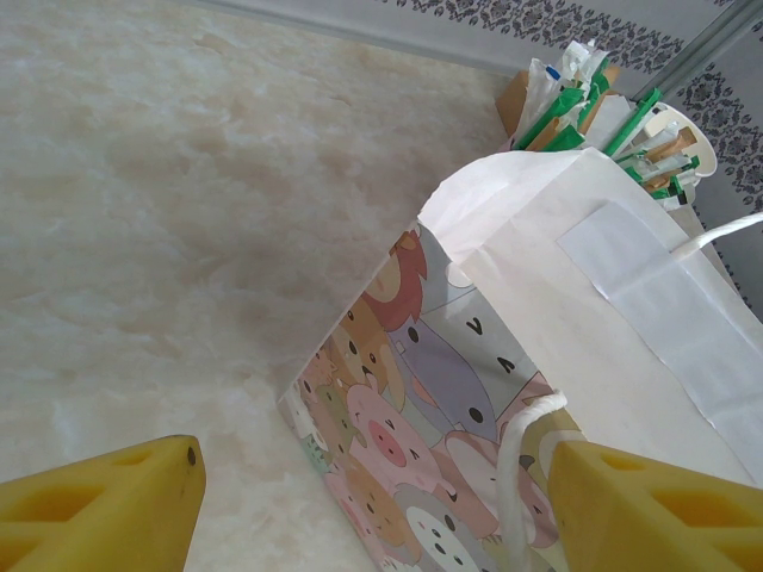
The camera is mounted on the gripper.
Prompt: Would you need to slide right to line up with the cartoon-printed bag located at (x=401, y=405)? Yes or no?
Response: yes

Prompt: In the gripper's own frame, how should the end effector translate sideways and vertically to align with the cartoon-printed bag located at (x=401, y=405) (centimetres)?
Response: right by 1.0, down by 6.3

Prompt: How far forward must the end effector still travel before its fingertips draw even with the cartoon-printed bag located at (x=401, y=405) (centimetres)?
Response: 9.2

